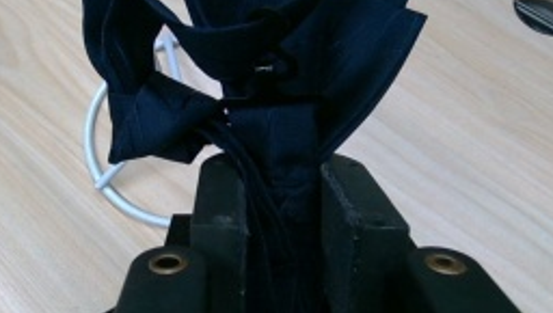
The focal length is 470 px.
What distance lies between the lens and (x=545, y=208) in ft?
0.92

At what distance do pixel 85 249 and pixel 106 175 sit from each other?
0.04 metres

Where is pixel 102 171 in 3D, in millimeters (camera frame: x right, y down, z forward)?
(-107, 9, 280)

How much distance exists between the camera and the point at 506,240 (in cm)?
27.1

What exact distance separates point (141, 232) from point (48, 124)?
100mm

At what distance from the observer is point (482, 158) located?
291 mm

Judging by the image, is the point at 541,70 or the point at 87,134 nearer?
the point at 87,134

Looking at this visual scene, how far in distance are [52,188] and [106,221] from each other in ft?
0.14

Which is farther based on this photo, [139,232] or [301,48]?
[139,232]

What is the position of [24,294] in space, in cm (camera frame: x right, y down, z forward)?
(-14.2, 7.8, 25.2)

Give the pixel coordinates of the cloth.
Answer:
(288, 33)

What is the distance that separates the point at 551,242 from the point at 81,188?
0.27 m

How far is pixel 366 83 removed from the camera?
0.10m

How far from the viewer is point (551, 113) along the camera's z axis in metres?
0.30

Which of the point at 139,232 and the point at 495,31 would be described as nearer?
the point at 139,232

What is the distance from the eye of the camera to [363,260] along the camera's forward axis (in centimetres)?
7.2

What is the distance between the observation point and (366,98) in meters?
0.10

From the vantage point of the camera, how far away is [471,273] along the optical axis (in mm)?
68
